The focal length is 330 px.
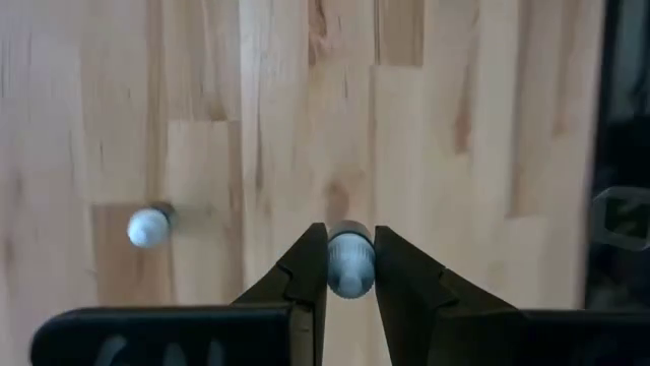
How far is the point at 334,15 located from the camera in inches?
8.75

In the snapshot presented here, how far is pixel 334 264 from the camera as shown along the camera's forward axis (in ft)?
0.31

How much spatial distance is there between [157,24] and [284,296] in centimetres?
19.7

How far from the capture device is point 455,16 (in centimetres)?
24.9

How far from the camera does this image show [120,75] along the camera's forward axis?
18.9cm

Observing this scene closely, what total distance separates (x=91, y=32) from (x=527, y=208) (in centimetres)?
34.5

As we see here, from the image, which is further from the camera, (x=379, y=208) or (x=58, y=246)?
(x=379, y=208)

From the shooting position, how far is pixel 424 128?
0.25 metres

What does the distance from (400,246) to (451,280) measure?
0.066 feet

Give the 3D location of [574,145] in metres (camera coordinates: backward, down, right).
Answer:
(-0.298, -0.037, 0.226)

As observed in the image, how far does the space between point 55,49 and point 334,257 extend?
0.648ft

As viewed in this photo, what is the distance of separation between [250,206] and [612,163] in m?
0.33

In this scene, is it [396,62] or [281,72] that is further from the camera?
[396,62]

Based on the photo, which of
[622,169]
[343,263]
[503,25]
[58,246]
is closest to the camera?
[343,263]

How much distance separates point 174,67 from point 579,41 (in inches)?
13.04

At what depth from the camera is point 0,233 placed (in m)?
0.18

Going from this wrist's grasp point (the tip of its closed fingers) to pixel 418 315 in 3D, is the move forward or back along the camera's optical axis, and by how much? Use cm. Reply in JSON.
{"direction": "back", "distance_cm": 4.4}

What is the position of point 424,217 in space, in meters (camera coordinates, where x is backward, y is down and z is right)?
(-0.260, 0.025, 0.076)

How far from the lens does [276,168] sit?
0.22 meters

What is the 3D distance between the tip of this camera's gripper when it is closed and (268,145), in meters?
0.13

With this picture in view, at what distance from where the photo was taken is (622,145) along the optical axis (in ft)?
0.98

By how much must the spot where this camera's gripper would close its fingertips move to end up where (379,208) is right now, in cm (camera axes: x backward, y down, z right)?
(-13.8, -0.2, 2.9)

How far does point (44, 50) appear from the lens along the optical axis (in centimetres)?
17.7

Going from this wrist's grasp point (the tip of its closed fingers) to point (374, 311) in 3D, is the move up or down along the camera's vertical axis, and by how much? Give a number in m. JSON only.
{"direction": "down", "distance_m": 0.079}

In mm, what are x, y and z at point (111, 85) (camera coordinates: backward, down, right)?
(-188, -58, -125)

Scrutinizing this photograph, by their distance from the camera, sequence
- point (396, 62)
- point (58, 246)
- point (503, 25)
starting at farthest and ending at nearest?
point (503, 25) > point (396, 62) > point (58, 246)
